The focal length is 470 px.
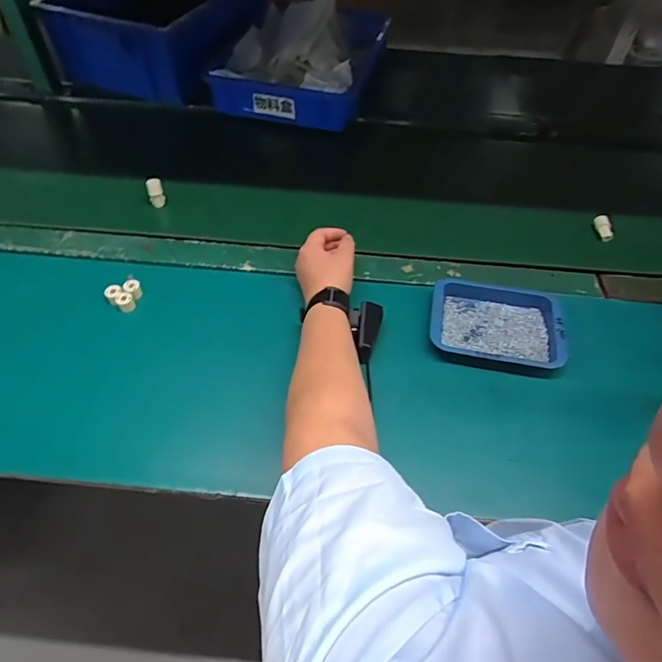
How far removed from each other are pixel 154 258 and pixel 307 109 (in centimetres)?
42.9

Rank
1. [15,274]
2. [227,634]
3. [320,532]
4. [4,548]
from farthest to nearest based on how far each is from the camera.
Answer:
[4,548], [227,634], [15,274], [320,532]

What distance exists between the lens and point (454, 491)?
0.465 metres

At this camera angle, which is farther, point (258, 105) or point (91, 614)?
point (91, 614)

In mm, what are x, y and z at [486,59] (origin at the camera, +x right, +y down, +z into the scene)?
(356, -620, 1080)

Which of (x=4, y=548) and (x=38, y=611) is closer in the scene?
(x=38, y=611)

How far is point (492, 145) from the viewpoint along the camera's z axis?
91.1 cm

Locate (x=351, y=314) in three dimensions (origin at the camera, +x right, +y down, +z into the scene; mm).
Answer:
(25, -19, 562)

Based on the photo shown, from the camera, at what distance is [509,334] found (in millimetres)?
588

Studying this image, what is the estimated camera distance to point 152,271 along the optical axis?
666mm

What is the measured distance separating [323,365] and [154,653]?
902 mm

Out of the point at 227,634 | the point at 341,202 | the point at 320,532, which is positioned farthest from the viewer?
the point at 227,634

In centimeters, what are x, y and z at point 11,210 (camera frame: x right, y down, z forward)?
(-53.3, -20.0, 78.7)

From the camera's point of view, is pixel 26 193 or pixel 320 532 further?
pixel 26 193

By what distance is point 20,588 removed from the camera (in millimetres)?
1069

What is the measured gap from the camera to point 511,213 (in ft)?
2.506

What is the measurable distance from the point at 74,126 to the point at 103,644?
1.067 m

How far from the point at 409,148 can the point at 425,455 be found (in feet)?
2.212

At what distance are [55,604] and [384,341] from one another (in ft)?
3.316

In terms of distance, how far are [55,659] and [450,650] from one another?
116.2cm

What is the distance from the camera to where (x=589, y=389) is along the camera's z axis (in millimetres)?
545

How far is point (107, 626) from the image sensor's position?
3.295ft

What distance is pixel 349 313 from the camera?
561 millimetres
